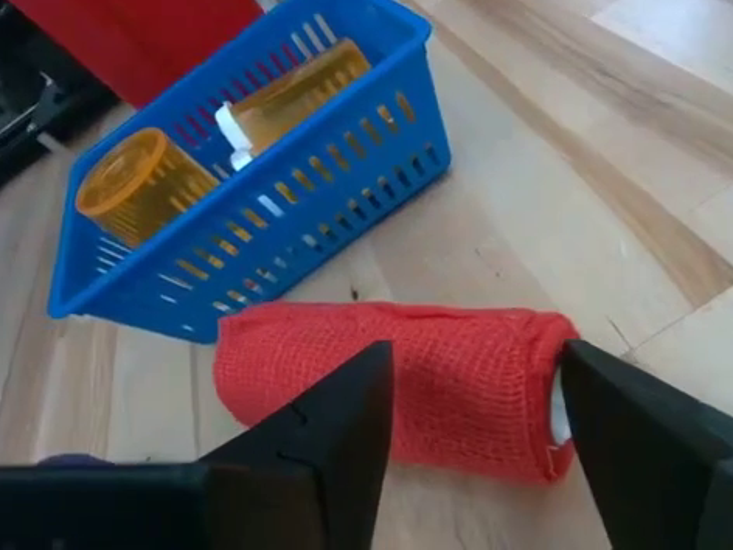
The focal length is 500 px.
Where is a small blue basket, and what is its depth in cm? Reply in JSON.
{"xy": [219, 263], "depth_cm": 17.6}
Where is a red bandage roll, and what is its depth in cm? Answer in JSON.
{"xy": [474, 355], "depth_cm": 11.1}
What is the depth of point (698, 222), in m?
0.148
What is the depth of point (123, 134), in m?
0.226
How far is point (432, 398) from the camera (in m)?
0.114
